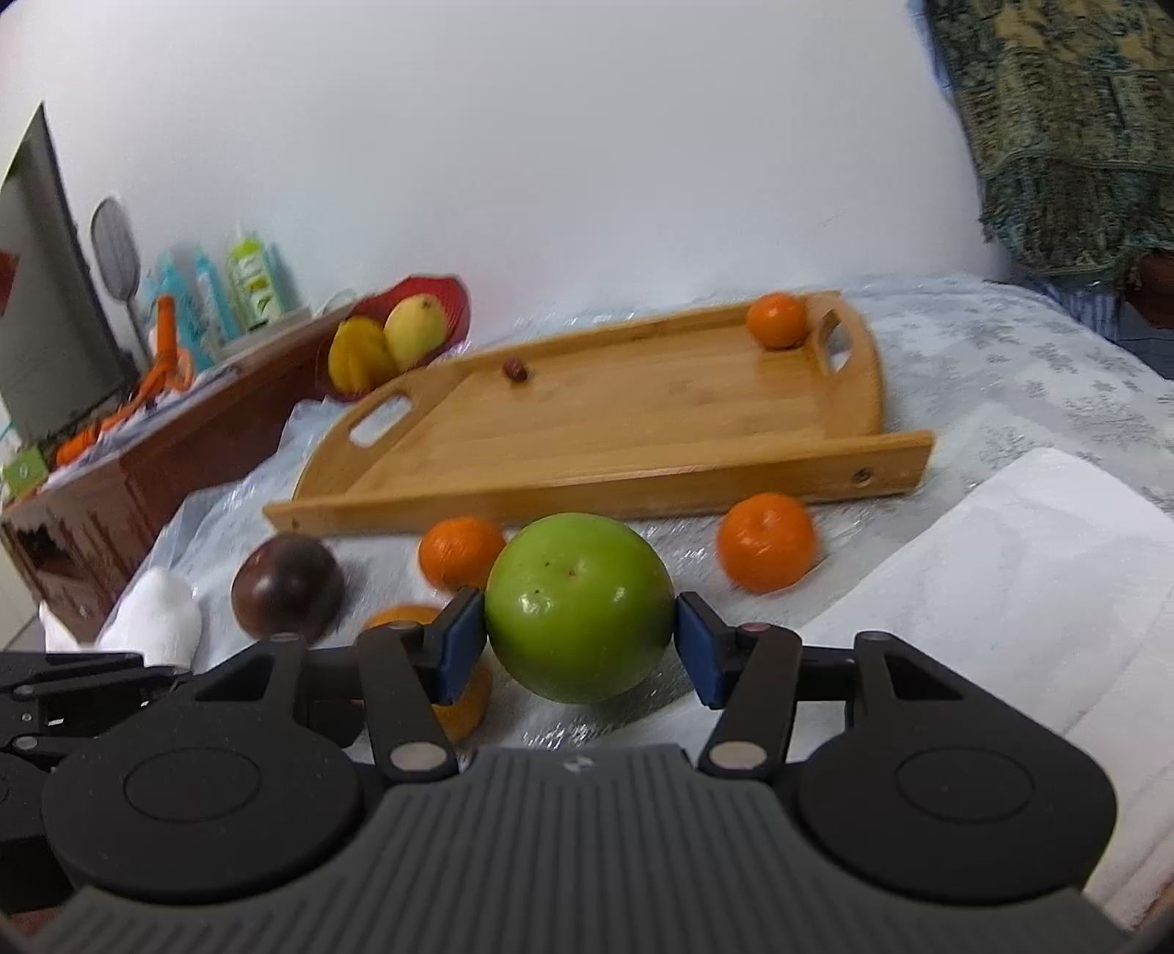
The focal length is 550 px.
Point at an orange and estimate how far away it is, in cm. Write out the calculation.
Position in the image: (768, 531)
Endpoints: (750, 496), (781, 588)
Span in pixels = sqrt((781 - 750)^2 + (588 - 496)^2) = 97 px
True span ≈ 3.4 cm
Distance = focal length * true span / span in pixels = 550 * 3.4 / 97 = 19.3 cm
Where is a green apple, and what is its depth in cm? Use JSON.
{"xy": [577, 594], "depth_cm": 12.2}
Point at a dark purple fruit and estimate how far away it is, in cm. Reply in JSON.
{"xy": [287, 588], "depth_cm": 22.9}
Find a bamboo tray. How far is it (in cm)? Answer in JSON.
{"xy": [670, 415], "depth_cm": 31.0}
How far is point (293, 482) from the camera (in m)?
0.45
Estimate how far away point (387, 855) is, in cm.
4.0
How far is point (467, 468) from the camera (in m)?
0.33
